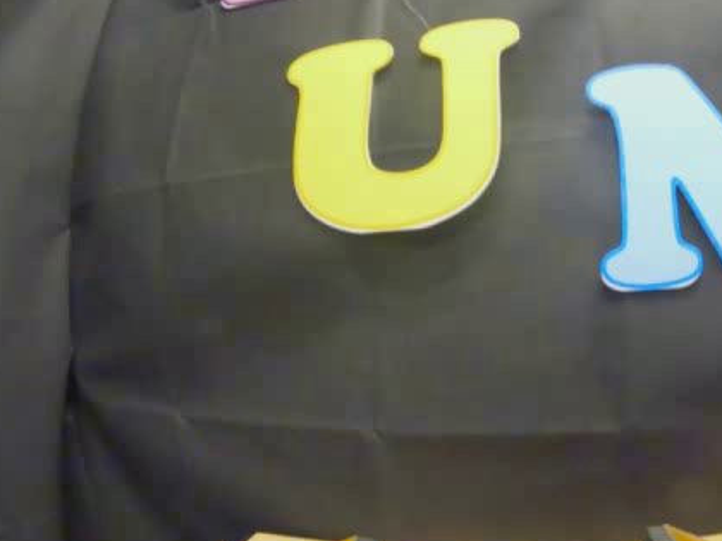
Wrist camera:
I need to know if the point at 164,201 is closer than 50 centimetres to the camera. no
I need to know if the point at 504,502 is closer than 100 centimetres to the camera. yes
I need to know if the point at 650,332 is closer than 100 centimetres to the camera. yes
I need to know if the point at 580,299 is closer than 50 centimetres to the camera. no
